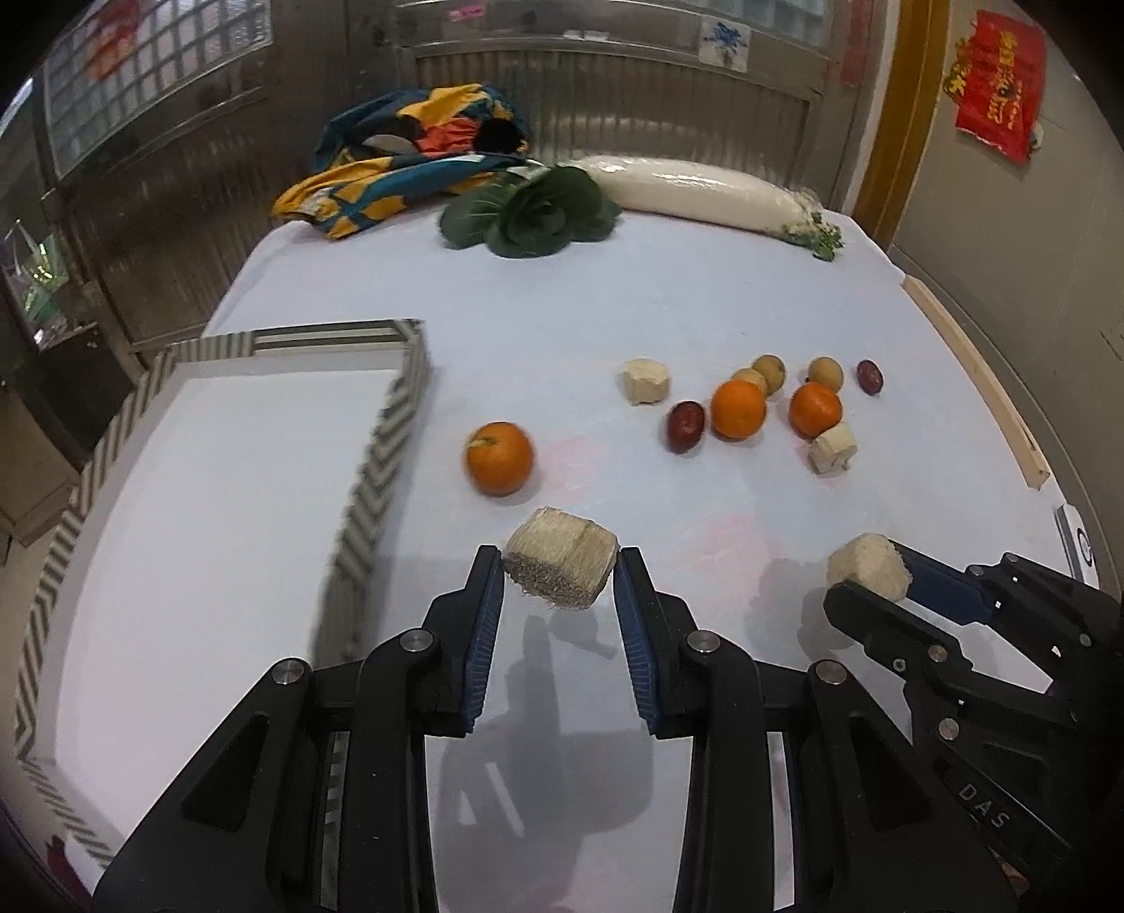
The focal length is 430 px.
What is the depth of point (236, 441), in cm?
21.2
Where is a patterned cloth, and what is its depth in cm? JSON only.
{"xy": [357, 185], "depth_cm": 35.6}
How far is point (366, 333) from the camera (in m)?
0.23
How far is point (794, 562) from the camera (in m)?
0.18
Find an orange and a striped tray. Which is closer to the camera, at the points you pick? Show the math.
Orange: pixel (497, 454), depth: about 18.2 cm
Striped tray: pixel (334, 347), depth: about 23.6 cm
Comparison: 18.2 < 23.6
Closer: orange
